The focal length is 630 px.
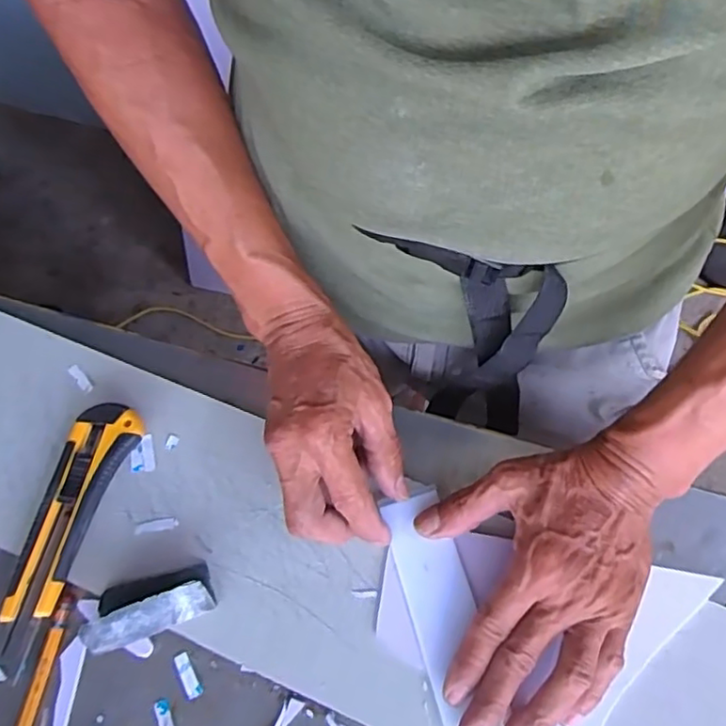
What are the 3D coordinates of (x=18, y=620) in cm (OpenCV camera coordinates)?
(-19.9, 14.9, 37.3)

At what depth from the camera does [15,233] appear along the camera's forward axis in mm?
1384

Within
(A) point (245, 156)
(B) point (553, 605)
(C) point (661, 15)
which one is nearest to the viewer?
(C) point (661, 15)

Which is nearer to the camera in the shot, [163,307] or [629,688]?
[629,688]

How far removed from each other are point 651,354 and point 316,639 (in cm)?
29.7

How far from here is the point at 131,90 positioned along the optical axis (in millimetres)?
343

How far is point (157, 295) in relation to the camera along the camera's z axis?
134.5 centimetres

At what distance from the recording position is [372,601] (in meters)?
0.382

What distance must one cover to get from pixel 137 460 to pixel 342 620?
0.169 m

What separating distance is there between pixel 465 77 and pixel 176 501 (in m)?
0.309

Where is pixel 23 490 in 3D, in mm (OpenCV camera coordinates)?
(-218, 82, 414)

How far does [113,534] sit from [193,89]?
0.898 ft

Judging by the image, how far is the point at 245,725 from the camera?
36.2 centimetres

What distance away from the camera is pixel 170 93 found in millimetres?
348

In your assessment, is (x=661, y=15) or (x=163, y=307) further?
(x=163, y=307)

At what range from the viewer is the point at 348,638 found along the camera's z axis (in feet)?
1.228

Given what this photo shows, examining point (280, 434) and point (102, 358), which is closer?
point (280, 434)

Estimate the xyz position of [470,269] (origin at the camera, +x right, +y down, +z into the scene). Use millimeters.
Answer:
(56, -49, 325)

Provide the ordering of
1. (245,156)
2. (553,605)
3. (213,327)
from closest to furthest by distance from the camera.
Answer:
(553,605)
(245,156)
(213,327)

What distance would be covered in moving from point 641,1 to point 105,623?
0.393 m

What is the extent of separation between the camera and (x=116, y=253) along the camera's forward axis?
1411 mm

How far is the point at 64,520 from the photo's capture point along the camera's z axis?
1.295 ft

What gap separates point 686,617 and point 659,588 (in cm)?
2.3
